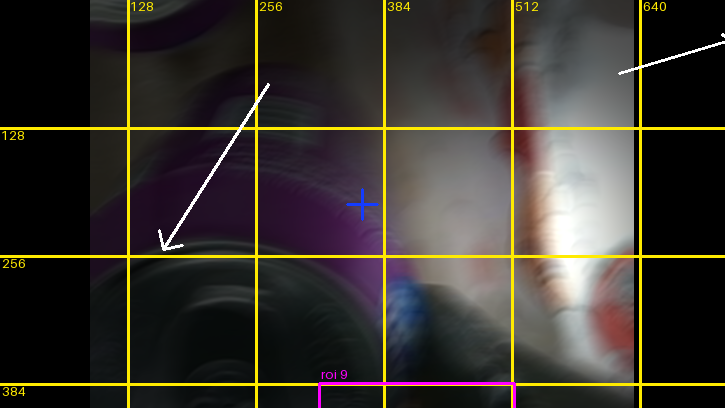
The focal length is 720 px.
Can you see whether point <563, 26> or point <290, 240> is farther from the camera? Point <563, 26>, by depth.
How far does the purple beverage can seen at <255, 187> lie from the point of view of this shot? Estimated at 11.1 centimeters.
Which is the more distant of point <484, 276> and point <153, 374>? point <484, 276>
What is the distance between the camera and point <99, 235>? I'd estimate 10.9 centimeters.
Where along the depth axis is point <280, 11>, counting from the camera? 25.9 centimeters, roughly.
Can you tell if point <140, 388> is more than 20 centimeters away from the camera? Nope.
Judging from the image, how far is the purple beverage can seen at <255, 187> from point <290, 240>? approx 1.1 centimeters
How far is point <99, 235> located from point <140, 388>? Straight line: 2.5 centimeters.
